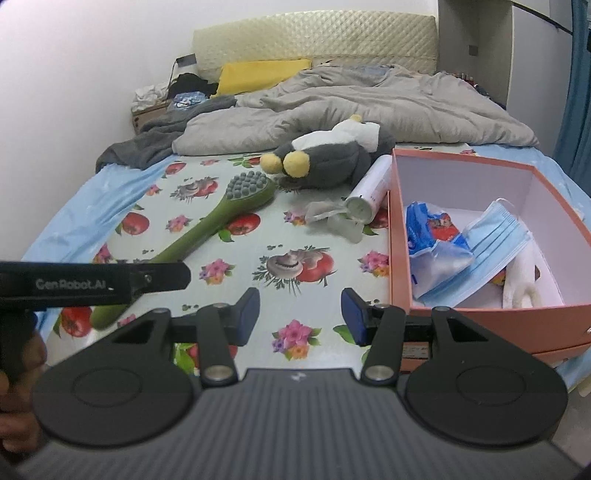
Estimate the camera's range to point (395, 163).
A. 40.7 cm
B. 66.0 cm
A
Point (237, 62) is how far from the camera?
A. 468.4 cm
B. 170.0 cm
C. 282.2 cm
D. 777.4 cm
B
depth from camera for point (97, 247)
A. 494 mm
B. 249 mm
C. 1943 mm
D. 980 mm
A
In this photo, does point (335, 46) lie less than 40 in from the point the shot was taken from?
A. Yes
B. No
B
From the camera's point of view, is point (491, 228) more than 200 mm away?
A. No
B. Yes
B
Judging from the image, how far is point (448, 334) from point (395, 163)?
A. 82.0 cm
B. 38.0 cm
B
